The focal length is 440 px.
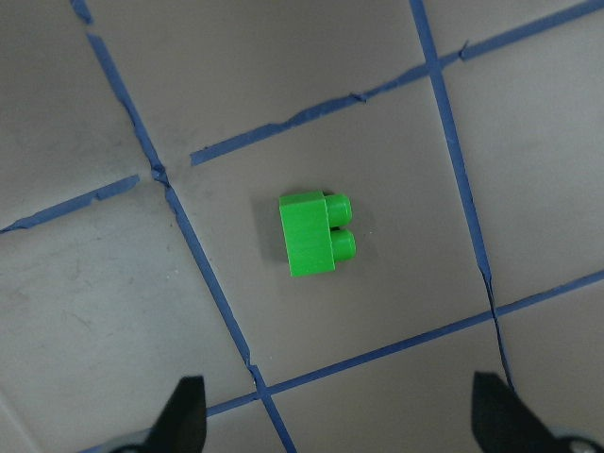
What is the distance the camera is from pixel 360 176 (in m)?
0.374

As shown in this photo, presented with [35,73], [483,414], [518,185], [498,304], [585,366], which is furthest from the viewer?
[585,366]

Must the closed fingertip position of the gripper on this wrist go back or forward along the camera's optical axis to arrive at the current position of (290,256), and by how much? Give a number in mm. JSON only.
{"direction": "forward", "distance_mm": 199}

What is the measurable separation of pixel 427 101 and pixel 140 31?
229mm

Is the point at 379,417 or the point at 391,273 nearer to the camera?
the point at 391,273

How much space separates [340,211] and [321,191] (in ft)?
0.092

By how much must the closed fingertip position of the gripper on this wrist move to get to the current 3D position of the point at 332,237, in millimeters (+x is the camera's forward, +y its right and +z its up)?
(204, 12, 49)

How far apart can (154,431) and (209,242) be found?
279 mm

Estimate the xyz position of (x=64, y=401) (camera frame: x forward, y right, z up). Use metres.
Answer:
(0.428, -0.235, -0.172)

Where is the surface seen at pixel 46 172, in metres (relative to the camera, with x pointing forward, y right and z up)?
(0.357, -0.210, 0.044)

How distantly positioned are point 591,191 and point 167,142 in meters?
0.370

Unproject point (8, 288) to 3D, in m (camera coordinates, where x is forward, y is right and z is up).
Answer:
(0.388, -0.262, -0.055)

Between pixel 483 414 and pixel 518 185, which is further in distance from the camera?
pixel 518 185

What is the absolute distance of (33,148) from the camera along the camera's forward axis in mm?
351

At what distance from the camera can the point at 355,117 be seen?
0.358 meters

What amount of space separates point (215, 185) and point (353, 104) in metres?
0.132

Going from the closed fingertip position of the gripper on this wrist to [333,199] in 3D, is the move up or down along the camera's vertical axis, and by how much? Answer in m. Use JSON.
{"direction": "up", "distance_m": 0.080}

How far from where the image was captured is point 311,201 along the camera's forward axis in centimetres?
34.9

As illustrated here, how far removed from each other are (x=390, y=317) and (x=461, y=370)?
10.0 centimetres

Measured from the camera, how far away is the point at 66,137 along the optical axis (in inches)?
13.77

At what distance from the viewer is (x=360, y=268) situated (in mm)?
402

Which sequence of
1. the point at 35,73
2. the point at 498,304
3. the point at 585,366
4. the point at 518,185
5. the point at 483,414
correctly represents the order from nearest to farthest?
the point at 483,414 < the point at 35,73 < the point at 518,185 < the point at 498,304 < the point at 585,366

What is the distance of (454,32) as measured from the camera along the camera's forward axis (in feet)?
1.122

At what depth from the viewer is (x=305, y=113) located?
355mm

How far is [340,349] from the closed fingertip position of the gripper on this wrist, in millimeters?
276

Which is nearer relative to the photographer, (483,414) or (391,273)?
(483,414)

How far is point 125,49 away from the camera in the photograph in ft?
1.090
